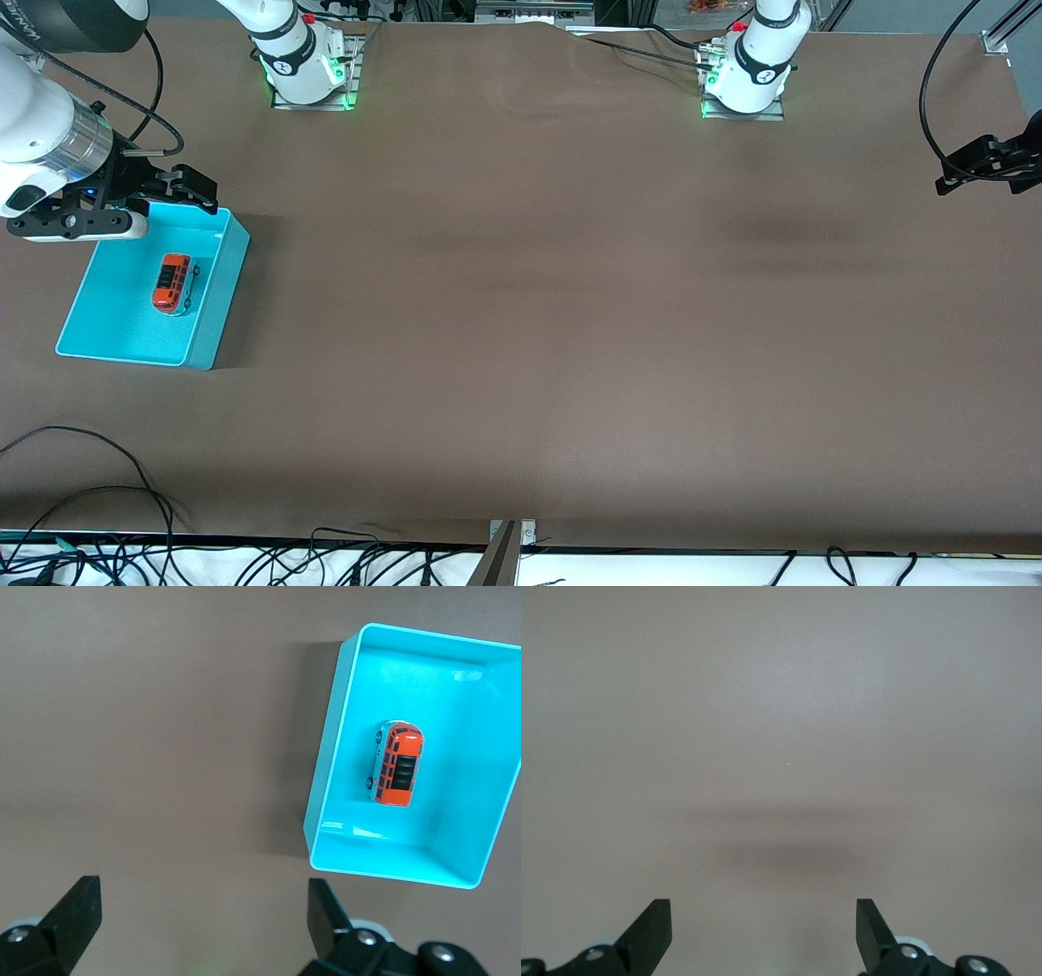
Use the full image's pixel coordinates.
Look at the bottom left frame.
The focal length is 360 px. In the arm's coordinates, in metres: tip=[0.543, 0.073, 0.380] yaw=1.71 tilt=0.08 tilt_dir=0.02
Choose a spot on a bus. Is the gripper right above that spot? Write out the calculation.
Bus: at (398, 764)
Spot straight below the gripper: (223, 747)
Gap right in the image ≈ 0.247 m
Gap up in the image ≈ -0.018 m
Image right, in the arm's axes = (cos(yaw), sin(yaw)) = (cos(1.71), sin(1.71)) = (-0.139, 0.990)
Image up, in the arm's axes = (-sin(yaw), cos(yaw)) = (-0.990, -0.139)
Move = gap right × image right + gap up × image up = 0.247 × (-0.139, 0.990) + (-0.018) × (-0.990, -0.139) = (-0.017, 0.247) m
Goal = tip + move = (0.543, 0.073) + (-0.017, 0.247) = (0.526, 0.320) m
Distance to move = √((-0.017)² + 0.247²) = 0.248 m
Lined up (within 0.02 m)? 0.248 ≥ 0.02, so no
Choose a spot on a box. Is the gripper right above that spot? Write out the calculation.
Box: at (327, 785)
Spot straight below the gripper: (223, 747)
Gap right in the image ≈ 0.134 m
Gap up in the image ≈ -0.034 m
Image right, in the arm's axes = (cos(yaw), sin(yaw)) = (cos(1.71), sin(1.71)) = (-0.139, 0.990)
Image up, in the arm's axes = (-sin(yaw), cos(yaw)) = (-0.990, -0.139)
Move = gap right × image right + gap up × image up = 0.134 × (-0.139, 0.990) + (-0.034) × (-0.990, -0.139) = (0.015, 0.137) m
Goal = tip + move = (0.543, 0.073) + (0.015, 0.137) = (0.558, 0.210) m
Distance to move = √(0.015² + 0.137²) = 0.138 m
Lined up (within 0.02 m)? 0.138 ≥ 0.02, so no
